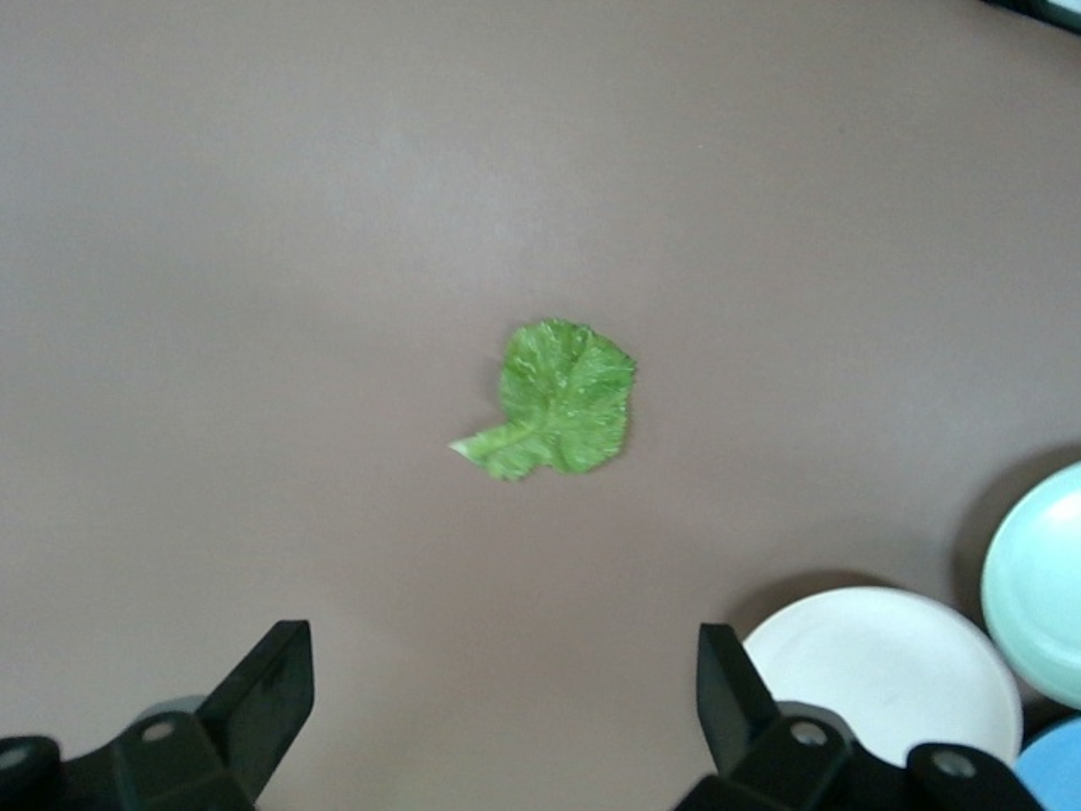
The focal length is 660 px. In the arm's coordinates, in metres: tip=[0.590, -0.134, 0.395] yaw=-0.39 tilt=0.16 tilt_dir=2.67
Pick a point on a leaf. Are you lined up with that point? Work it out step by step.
Leaf: pixel (564, 381)
Going straight down, the gripper lands at: (606, 451)
Gap right in the image ~ -0.032 m
Gap up in the image ~ 0.060 m
Image right, in the arm's axes = (cos(yaw), sin(yaw)) = (cos(-0.39), sin(-0.39)) = (0.925, -0.380)
Image up, in the arm's axes = (-sin(yaw), cos(yaw)) = (0.380, 0.925)
Move = gap right * image right + gap up * image up = -0.032 * (0.925, -0.380) + 0.060 * (0.380, 0.925) = (-0.007, 0.068) m
New position = tip + move = (0.590, -0.134) + (-0.007, 0.068) = (0.583, -0.066) m
Length of the move = sqrt((-0.007)**2 + 0.068**2) = 0.068 m
Lined up (within 0.02 m)? 0.068 >= 0.02, so no
